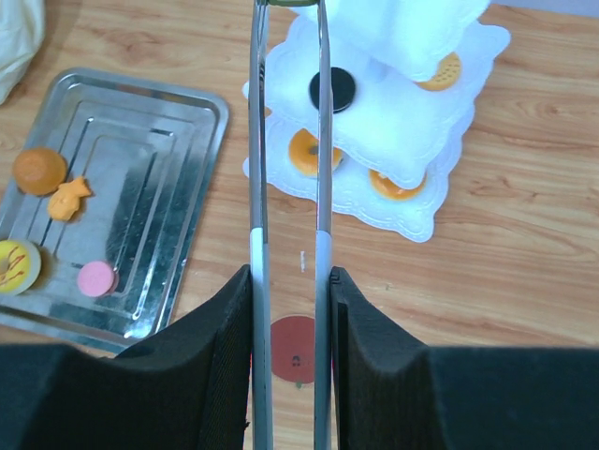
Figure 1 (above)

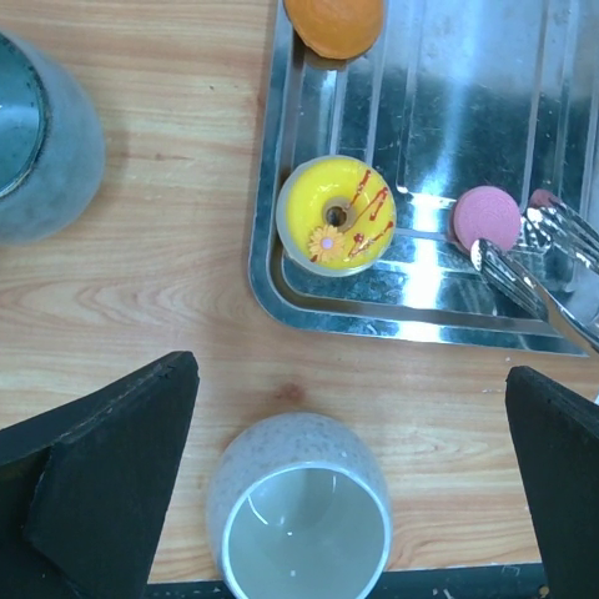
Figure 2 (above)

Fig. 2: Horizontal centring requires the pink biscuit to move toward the left.
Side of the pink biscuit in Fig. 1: left.
